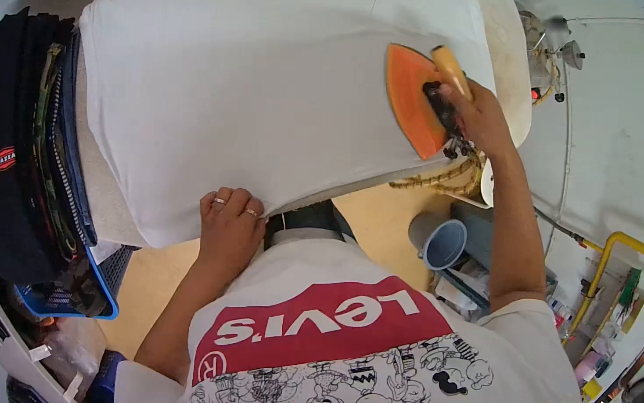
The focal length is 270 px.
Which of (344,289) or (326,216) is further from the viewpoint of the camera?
(326,216)

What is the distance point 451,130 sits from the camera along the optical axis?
0.404 m

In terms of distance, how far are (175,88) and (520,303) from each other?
1.731 ft

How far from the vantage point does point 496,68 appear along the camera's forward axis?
43.3cm

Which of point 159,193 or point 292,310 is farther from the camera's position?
point 159,193

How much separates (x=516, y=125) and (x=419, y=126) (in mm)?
304

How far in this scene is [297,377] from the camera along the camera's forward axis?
0.158 m

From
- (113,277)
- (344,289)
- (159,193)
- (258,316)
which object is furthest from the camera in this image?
(113,277)

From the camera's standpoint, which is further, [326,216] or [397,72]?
[326,216]

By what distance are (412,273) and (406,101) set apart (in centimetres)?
138.1

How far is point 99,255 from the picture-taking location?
1.655ft

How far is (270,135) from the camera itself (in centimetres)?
37.2

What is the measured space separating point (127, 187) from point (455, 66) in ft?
1.665

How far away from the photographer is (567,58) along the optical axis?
53.9 cm

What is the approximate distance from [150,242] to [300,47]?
38.6 cm

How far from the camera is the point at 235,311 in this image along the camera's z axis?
220 millimetres

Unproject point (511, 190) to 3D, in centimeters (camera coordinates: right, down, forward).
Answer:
(25.0, -1.2, 29.1)

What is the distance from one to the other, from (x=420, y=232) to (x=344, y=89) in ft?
3.935

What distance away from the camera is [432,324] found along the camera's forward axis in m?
0.187

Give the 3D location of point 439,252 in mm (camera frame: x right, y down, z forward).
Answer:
(621, 276, 1313)

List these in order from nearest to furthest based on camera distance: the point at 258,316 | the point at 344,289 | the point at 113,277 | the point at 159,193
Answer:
the point at 258,316, the point at 344,289, the point at 159,193, the point at 113,277

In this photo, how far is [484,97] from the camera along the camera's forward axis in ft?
0.988

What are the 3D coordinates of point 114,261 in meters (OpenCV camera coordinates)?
(-0.613, 0.184, 0.609)
